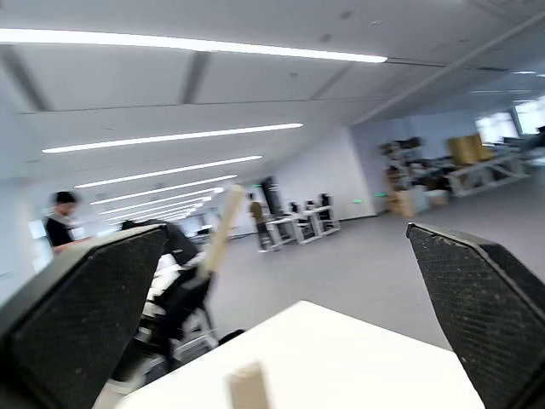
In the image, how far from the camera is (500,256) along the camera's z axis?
0.061m

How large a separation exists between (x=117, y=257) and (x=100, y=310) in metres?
0.014

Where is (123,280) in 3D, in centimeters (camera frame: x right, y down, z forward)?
(-4.5, 1.8, 7.2)

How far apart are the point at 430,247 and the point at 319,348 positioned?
637 mm

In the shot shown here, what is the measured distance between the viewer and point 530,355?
5.0 cm

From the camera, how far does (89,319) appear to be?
0.197 ft

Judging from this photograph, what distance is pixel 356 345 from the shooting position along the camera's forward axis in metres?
0.607

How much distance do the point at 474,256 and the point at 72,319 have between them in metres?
0.093

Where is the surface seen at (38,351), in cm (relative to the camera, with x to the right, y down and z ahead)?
(-4.6, 2.5, 4.8)

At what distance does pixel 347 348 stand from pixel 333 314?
0.584ft

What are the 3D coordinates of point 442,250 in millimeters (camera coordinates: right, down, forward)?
(47, 10, 76)

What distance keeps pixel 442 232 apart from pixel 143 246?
92 mm

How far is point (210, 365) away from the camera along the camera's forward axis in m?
0.711

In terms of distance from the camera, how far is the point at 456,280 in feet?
0.231

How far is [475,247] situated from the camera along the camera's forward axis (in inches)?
2.51

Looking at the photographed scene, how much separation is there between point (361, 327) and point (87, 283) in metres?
0.717

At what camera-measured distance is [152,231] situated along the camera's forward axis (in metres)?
0.088

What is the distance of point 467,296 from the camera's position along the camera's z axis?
0.067 metres
